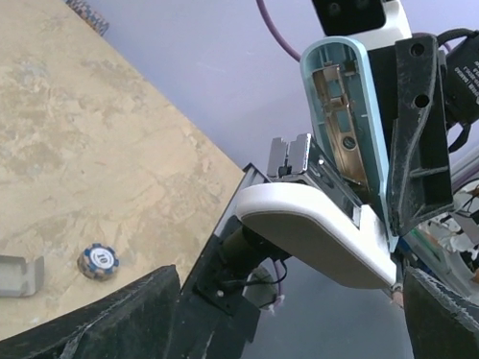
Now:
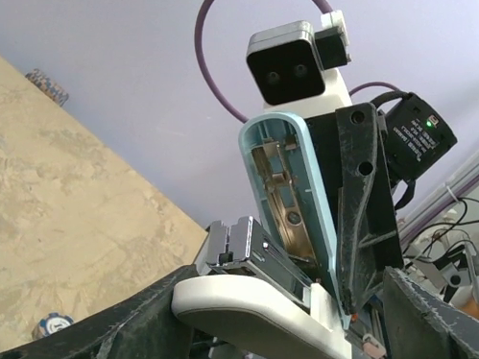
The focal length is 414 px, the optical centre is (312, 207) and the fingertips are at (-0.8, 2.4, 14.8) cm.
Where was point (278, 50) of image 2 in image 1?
out of view
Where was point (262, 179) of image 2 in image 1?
[321, 103]
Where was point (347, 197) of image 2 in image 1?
[402, 128]
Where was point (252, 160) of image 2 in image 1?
[313, 83]
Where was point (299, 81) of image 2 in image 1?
[360, 13]
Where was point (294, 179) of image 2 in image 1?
[351, 104]
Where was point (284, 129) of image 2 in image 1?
[344, 54]
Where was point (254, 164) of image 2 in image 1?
[314, 87]
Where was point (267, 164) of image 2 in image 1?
[326, 88]
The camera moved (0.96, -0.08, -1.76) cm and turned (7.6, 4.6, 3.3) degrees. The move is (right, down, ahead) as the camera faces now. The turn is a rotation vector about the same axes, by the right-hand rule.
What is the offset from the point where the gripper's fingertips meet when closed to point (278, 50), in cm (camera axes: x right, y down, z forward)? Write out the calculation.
In image 1: out of view, so can't triangulate
Depth: about 24.6 cm
Right of the camera = (x - centre x) * depth / focal length = (278 - 312) * 24.6 / 414 = -2.0 cm
Down from the camera = (y - centre y) * depth / focal length = (50 - 207) * 24.6 / 414 = -9.3 cm
Offset = (right, down, depth) - fingertips = (-2.0, -9.3, 24.6) - (-0.8, 2.4, 14.8) = (-1.2, -11.7, 9.8) cm
Is that point where the fingertips would close? no
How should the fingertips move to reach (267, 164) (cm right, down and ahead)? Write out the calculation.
In image 1: (326, 88)
Lens distortion: small
Without the rotation = (326, 88) rotated by (-7.6, -4.6, -3.3) degrees = (288, 146)
Shift in x = 288 - 267 = 21 px
Pixels from centre = 288 - 312 = -24 px
Depth = (focal length * move right - pixels from centre * move ahead) / shift = (414 * 0.96 - (-24) * (-1.76)) / 21 = (397.44 - 42.24) / 21 = 355.2 / 21 = 16.9 cm
Right of the camera = (x - centre x) * depth / focal length = (267 - 312) * 16.9 / 414 = -1.8 cm
Down from the camera = (y - centre y) * depth / focal length = (164 - 207) * 16.9 / 414 = -1.8 cm
Offset = (right, down, depth) - fingertips = (-1.8, -1.8, 16.9) - (-0.8, 2.4, 14.8) = (-1.0, -4.2, 2.1) cm
Is that point where the fingertips would close? no
